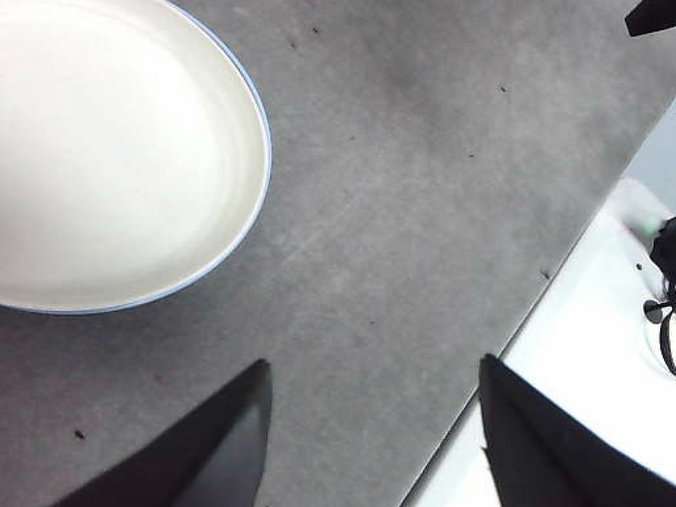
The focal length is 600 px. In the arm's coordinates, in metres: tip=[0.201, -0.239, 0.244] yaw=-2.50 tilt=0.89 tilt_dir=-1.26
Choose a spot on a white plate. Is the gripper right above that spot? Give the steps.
White plate: pixel (84, 132)
Going straight down, the gripper lands at: (217, 472)
Error right in the picture ≈ -0.094 m
Error up in the picture ≈ 0.164 m
Picture right, in the arm's axes = (cos(yaw), sin(yaw)) = (cos(-2.50), sin(-2.50)) = (-0.801, -0.598)
Picture up, in the arm's axes = (-sin(yaw), cos(yaw)) = (0.598, -0.801)
Move = error right · picture right + error up · picture up = -0.094 · (-0.801, -0.598) + 0.164 · (0.598, -0.801) = (0.173, -0.075) m
Target = tip + move = (0.201, -0.239) + (0.173, -0.075) = (0.374, -0.314) m
Length of the move = √(0.173² + (-0.075)²) = 0.189 m
Lined up (within 0.02 m)? 0.189 ≥ 0.02, so no
